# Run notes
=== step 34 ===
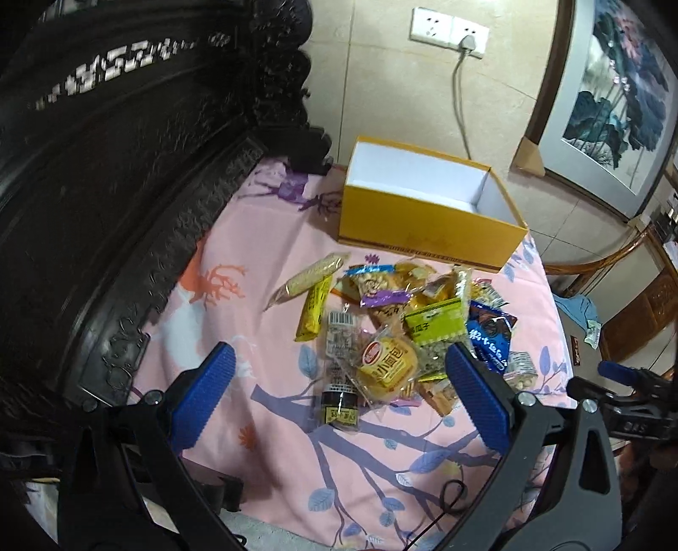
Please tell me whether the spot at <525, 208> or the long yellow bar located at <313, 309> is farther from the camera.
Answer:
the spot at <525, 208>
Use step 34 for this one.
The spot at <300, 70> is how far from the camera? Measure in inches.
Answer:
16.4 in
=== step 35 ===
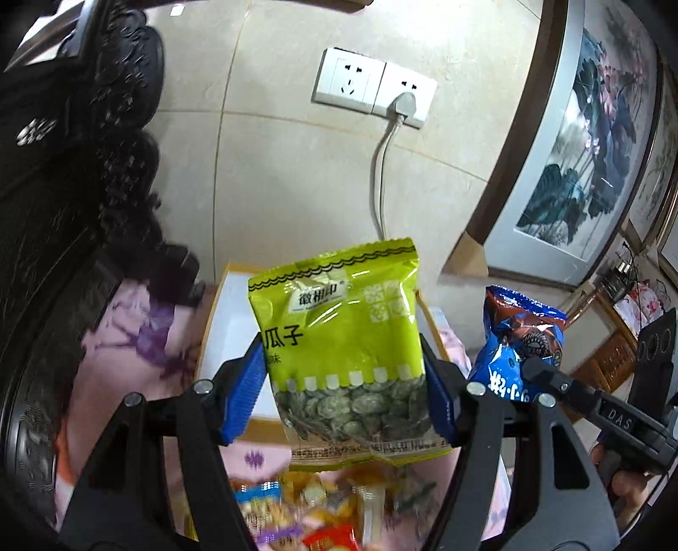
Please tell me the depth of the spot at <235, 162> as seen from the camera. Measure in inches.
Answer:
14.0 in
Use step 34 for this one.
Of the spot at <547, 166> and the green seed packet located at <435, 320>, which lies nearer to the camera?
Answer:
the green seed packet located at <435, 320>
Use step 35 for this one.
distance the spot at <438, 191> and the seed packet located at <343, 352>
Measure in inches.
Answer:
16.3 in
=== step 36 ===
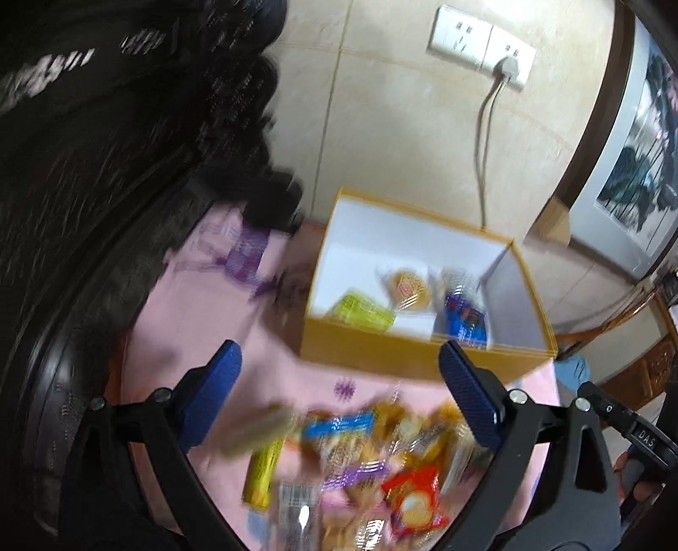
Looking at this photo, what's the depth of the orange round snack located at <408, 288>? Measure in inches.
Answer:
15.3 in
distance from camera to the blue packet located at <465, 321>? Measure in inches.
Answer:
13.9 in
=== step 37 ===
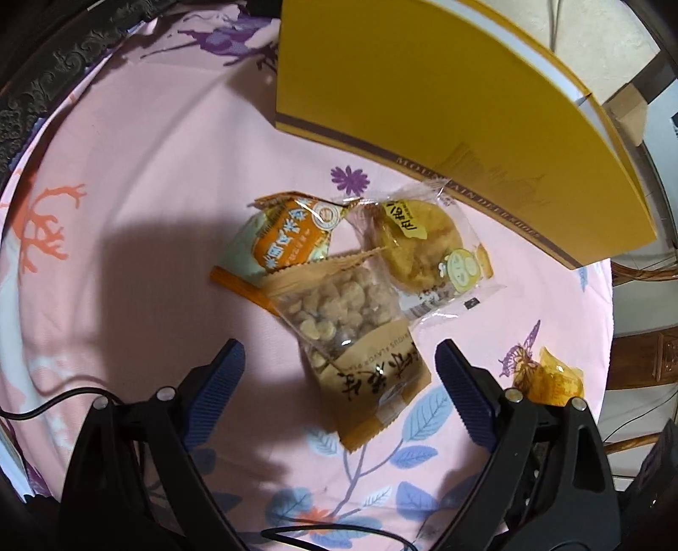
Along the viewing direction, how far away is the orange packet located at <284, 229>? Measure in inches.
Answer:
4.9 in
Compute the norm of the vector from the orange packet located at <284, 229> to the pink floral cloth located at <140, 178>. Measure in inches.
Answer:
4.7 in
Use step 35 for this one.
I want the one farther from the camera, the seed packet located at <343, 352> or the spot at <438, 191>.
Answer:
the spot at <438, 191>
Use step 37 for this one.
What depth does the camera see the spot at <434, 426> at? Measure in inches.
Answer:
5.3 in
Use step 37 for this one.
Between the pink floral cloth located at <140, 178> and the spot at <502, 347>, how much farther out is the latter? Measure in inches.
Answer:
1.0 in
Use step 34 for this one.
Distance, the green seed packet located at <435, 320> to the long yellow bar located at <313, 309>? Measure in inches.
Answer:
6.3 in
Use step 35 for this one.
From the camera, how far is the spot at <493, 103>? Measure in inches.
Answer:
12.7 in
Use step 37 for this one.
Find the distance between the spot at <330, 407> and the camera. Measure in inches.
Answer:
4.4 in
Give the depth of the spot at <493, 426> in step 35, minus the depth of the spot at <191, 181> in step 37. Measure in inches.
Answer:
-3.4 in
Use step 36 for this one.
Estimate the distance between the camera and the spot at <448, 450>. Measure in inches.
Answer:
8.4 in
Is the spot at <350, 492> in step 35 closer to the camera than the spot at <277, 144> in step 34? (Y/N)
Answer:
Y
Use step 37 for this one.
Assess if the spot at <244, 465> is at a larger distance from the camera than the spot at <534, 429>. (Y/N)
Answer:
Y
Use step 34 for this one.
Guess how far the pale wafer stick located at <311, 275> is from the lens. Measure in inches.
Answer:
14.0 in
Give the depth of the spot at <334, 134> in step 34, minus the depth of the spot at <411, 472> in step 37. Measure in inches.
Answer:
18.8 in
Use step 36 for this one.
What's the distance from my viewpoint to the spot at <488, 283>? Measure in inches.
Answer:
17.8 in
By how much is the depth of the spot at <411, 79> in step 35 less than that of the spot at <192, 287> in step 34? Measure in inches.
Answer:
2.9 in
